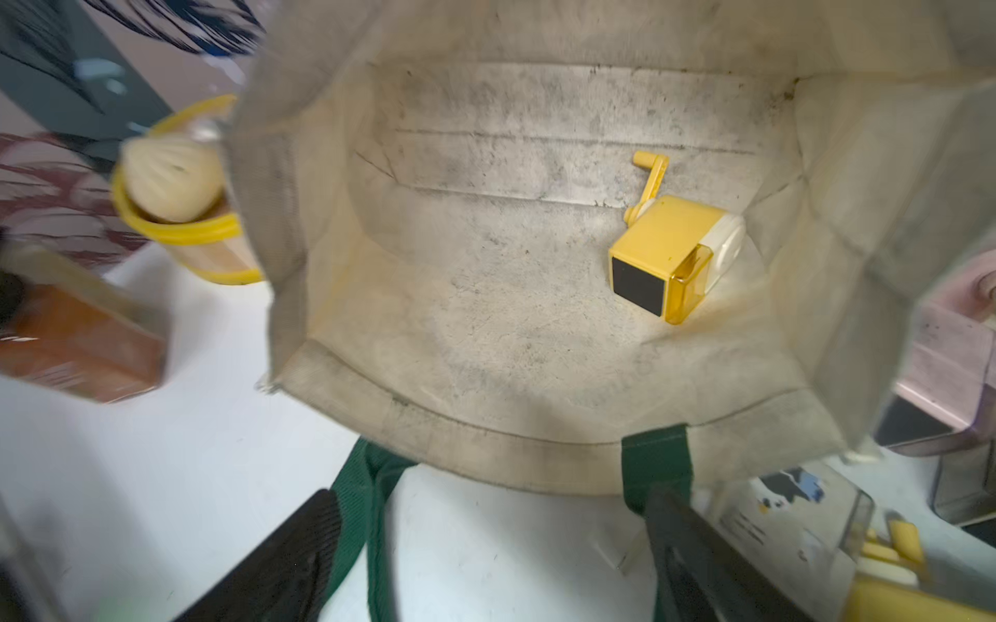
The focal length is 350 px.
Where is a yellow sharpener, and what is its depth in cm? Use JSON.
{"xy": [676, 249], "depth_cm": 23.8}
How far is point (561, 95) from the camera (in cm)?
27.7
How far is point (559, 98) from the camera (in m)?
0.279
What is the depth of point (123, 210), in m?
0.264
